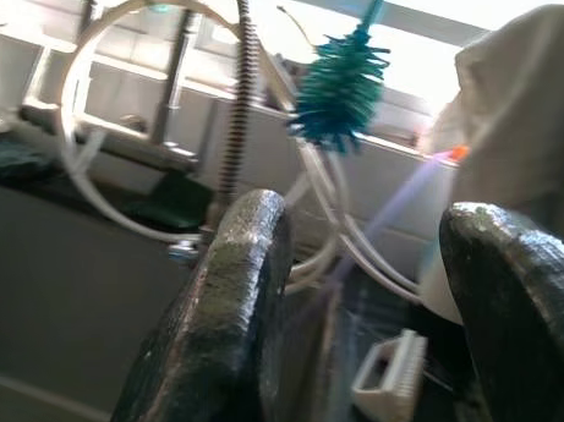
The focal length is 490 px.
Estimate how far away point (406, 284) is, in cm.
42.9
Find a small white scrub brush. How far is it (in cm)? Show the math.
Pixel: (385, 382)
Edges: (359, 371), (420, 386)
Size in the image = sqrt((420 - 359)**2 + (386 - 371)**2) = 63 px
Actual size ~ 3.8 cm
Depth = focal length * actual size / size in the image = 490 * 3.8 / 63 = 29.6 cm
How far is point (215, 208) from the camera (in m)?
0.337
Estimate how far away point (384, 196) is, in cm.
46.8
